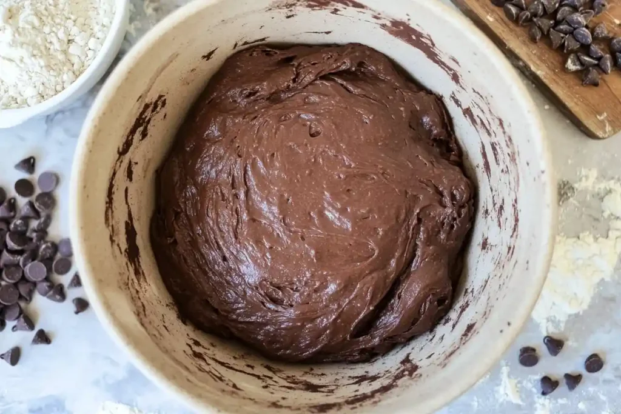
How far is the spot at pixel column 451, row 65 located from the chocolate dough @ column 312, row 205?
A string stretched from the spot at pixel column 451, row 65 to the chocolate dough @ column 312, row 205 would measure 3.4 inches.
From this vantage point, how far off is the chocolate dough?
From the lens, the chocolate dough is about 14.8 inches away.
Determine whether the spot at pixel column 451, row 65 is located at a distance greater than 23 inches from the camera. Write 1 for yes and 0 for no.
0
